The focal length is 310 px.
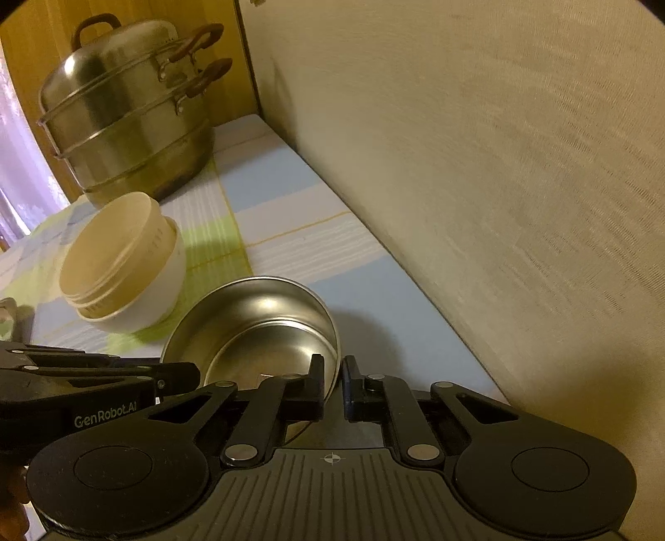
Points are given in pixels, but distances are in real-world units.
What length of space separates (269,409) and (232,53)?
0.701 metres

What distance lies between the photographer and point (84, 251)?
9.23 inches

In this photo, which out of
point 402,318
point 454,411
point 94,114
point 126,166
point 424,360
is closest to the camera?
point 454,411

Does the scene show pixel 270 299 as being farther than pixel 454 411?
Yes

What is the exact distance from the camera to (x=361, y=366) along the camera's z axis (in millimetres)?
217

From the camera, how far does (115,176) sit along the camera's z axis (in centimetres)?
34.6

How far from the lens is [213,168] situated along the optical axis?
0.456 meters

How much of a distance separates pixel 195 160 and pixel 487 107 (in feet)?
1.413

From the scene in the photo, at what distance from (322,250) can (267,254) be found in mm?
55

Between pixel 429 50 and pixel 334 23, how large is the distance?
12.4 centimetres

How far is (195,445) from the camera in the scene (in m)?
0.055

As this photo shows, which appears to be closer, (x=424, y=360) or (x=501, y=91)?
(x=501, y=91)

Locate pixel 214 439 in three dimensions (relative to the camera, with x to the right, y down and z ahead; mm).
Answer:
(-29, 38, 66)

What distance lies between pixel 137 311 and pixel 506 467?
24.7 centimetres

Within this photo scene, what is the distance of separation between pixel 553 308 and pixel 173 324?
295 millimetres

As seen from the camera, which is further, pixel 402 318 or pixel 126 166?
pixel 126 166

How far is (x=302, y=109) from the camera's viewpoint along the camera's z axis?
370 millimetres

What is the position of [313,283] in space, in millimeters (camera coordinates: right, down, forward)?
(-14, -1, 273)

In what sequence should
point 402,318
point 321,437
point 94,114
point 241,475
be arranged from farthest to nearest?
point 94,114, point 402,318, point 321,437, point 241,475

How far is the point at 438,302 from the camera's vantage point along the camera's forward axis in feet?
0.798

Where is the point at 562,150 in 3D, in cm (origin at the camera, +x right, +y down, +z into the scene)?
(9.4, -5.4, 8.9)

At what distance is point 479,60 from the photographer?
103mm

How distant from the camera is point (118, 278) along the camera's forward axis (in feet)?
0.609
